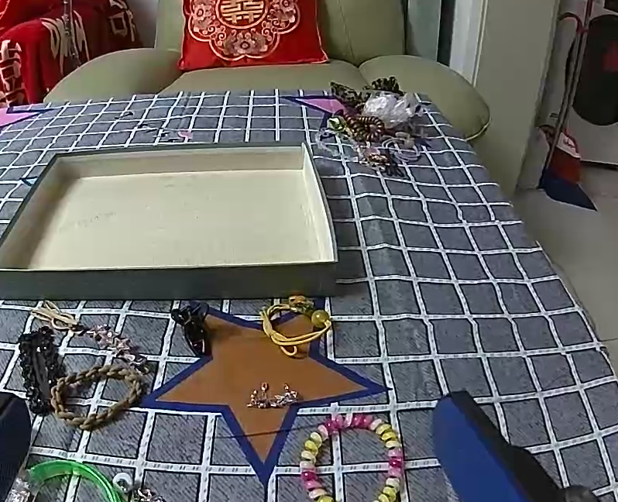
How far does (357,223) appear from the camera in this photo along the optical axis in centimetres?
46.4

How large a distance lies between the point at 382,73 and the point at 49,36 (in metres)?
0.867

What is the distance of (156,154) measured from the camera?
0.503m

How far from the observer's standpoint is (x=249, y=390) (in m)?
0.306

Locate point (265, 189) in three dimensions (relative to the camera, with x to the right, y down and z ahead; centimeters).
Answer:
(-4.6, -6.5, 50.2)

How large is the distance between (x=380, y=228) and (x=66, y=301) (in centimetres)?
29.3

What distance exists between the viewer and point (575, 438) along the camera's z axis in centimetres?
28.4

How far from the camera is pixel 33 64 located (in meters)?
0.985

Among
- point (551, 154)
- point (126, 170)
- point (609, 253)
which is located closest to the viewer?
point (126, 170)

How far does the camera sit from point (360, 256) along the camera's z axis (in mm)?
426

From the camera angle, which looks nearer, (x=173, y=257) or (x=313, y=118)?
(x=173, y=257)

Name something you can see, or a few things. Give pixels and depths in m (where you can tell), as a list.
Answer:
- braided band (95, 391)
- yellow cord (295, 326)
- shallow cream-lined tray (165, 279): 0.350 m
- red cushion (250, 12): 1.178 m
- black hair clip (37, 364): 0.296 m
- bench (474, 228): 0.477 m

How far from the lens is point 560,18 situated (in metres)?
1.333

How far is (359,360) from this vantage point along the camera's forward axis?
333 mm

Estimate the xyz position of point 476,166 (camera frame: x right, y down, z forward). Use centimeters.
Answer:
(21.8, -10.7, 58.2)

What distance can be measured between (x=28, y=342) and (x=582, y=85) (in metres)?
1.991

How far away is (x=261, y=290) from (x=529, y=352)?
222 millimetres

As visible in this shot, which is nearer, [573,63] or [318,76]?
[318,76]
